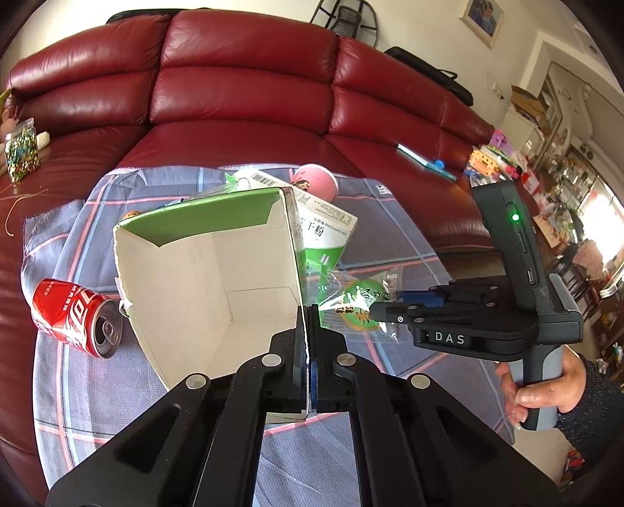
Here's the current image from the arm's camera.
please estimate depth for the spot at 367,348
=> about 23.9 cm
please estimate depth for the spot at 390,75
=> about 85.0 cm
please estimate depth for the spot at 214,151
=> about 54.3 cm
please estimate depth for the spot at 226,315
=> about 17.8 cm
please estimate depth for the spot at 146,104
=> about 59.1 cm
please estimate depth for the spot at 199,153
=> about 52.0 cm
